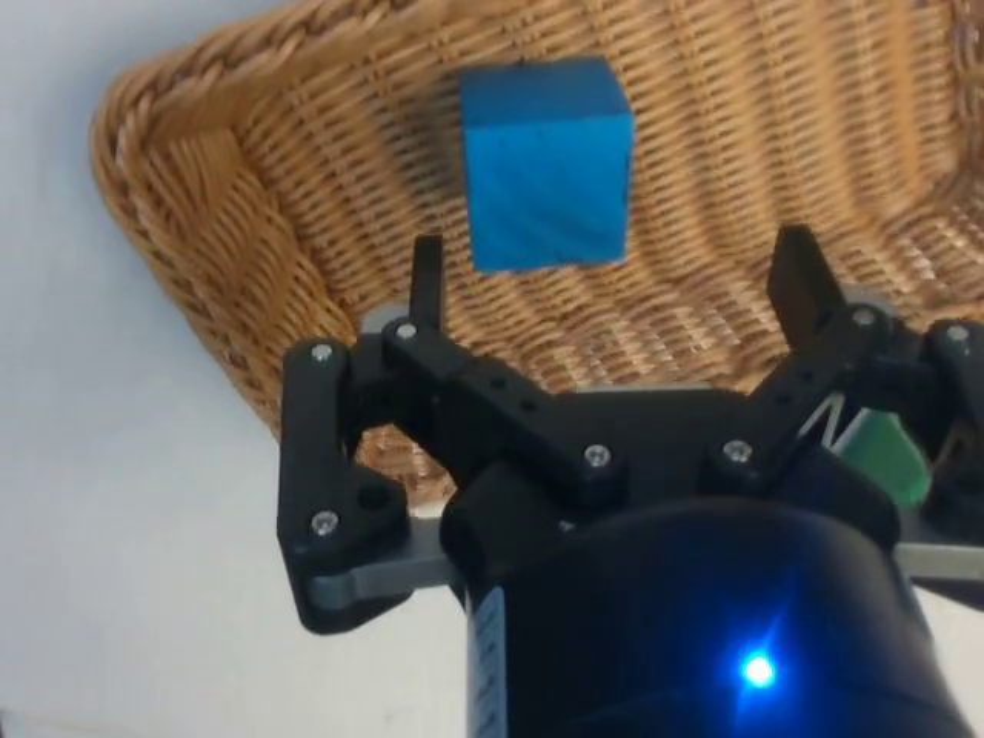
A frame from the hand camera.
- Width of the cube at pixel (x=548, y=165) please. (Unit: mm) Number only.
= 50
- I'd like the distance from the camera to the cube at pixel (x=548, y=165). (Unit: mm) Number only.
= 278
